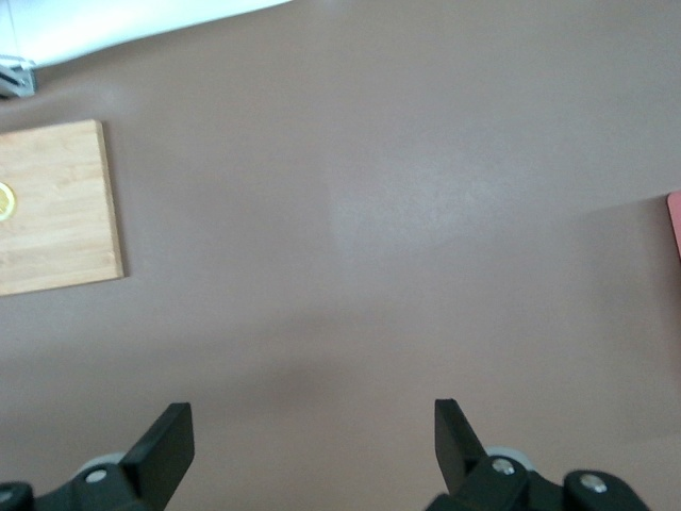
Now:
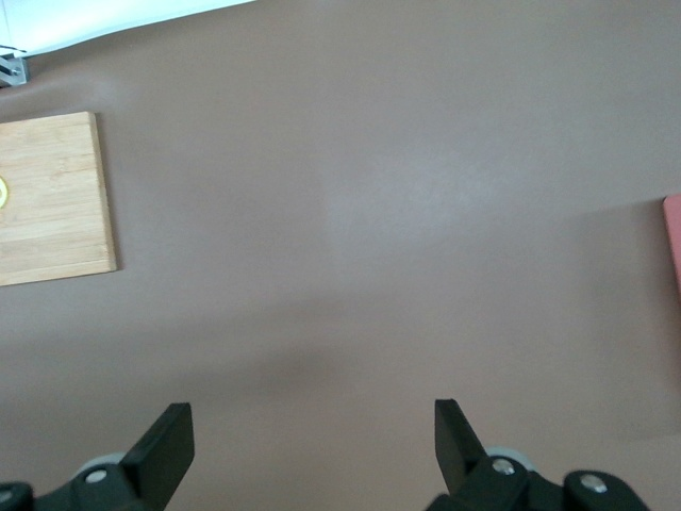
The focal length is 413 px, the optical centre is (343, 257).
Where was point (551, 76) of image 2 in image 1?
[552, 77]
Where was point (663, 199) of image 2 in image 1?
[667, 196]
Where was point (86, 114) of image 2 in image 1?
[93, 122]
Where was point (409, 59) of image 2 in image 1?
[411, 63]
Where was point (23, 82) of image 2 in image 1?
[31, 93]
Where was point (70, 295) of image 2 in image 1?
[77, 303]
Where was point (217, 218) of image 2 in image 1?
[224, 223]
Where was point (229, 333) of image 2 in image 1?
[237, 338]
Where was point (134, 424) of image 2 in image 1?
[141, 432]
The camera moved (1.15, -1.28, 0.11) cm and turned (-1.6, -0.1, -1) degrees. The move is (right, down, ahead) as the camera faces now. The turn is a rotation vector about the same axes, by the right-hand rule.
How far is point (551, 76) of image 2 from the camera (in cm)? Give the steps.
Same point in image 1: (552, 77)
Lens distortion: small
Corrected for the turn = (552, 77) rotated by (1.6, 0.1, 1) degrees = (559, 67)
Parallax in y = 67 - 76 = -9 px, too small to triangulate
Depth ≈ 57.4 cm
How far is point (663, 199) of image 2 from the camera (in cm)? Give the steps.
Same point in image 1: (667, 196)
Lens distortion: small
Corrected for the turn = (667, 196) rotated by (1.6, 0.1, 1) degrees = (671, 190)
Parallax in y = 190 - 199 = -9 px, too small to triangulate
Depth ≈ 57.2 cm
